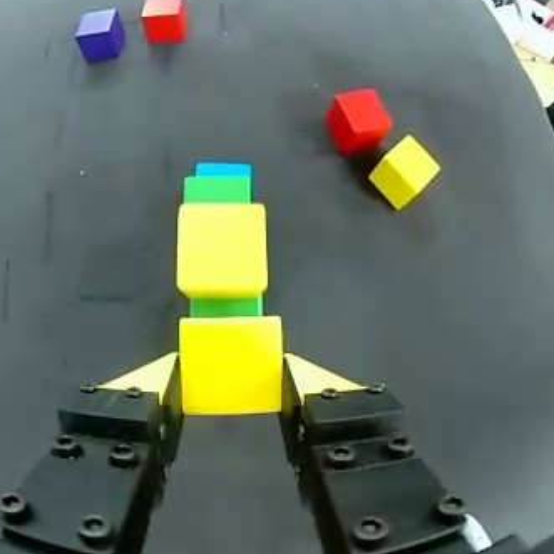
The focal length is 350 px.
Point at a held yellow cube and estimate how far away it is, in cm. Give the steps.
Pixel: (230, 360)
Opposite edges: (179, 366), (282, 366)
Size in the image = 282 - 179 = 103 px
Actual size ≈ 3.1 cm
Depth = focal length × actual size / size in the image = 350 × 3.1 / 103 = 10.5 cm
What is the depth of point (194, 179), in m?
0.164
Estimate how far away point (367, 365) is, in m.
0.191
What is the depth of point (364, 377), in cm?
18.9
